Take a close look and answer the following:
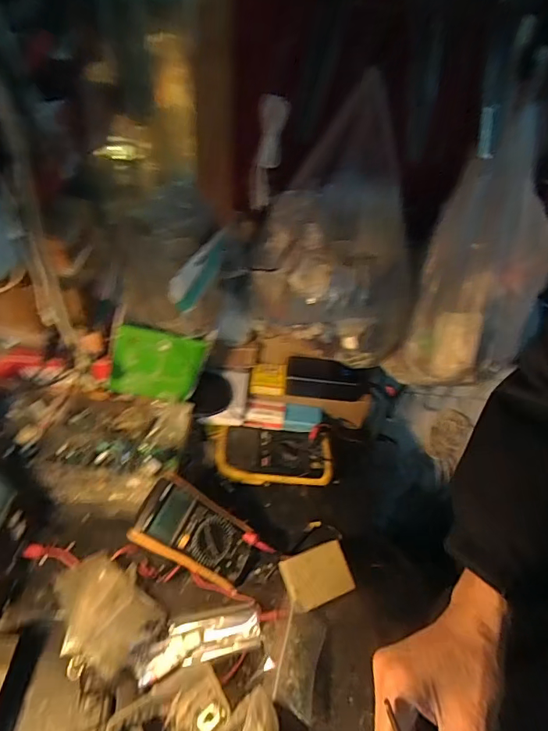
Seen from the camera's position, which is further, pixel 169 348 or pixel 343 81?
pixel 169 348

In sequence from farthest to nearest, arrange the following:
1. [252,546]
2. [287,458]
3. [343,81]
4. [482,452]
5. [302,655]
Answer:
[287,458]
[252,546]
[302,655]
[343,81]
[482,452]

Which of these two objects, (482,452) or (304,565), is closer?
(482,452)

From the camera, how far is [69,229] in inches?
25.56

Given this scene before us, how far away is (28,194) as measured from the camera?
1.425 ft

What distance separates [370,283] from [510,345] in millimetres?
219

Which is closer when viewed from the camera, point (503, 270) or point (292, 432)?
point (503, 270)

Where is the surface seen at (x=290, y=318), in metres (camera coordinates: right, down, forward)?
(0.023, -0.064, 0.604)

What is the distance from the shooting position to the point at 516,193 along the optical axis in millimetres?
551

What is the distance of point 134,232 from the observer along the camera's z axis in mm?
626

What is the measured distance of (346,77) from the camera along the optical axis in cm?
49.6

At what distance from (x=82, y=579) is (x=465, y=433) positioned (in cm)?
81.9

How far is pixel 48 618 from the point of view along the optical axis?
0.53 metres

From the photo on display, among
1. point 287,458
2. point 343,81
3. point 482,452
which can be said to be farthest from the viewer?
point 287,458

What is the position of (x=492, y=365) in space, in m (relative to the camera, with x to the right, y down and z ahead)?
(0.305, -0.001, 0.626)

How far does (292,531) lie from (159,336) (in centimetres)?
35.4

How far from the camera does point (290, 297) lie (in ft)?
1.93

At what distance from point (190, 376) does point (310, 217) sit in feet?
0.94

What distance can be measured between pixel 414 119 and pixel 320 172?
0.13 meters

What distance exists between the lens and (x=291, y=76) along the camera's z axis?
0.49m

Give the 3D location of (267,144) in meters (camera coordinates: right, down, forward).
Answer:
(-0.008, -0.270, 0.548)

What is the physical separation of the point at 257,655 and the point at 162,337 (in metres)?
0.42

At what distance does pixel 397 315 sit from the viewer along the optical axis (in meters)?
0.60
